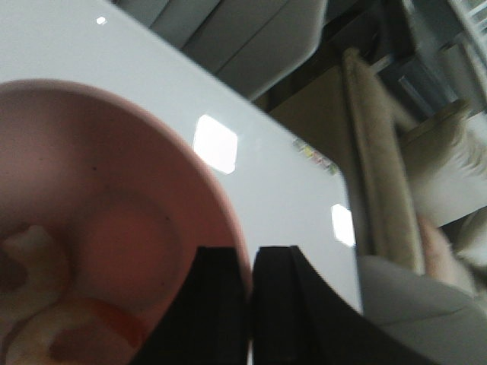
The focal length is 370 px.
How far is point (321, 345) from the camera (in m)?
0.072
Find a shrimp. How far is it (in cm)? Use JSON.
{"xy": [31, 247], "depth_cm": 17.3}
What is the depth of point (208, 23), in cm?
101.7
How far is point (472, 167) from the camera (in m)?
1.576
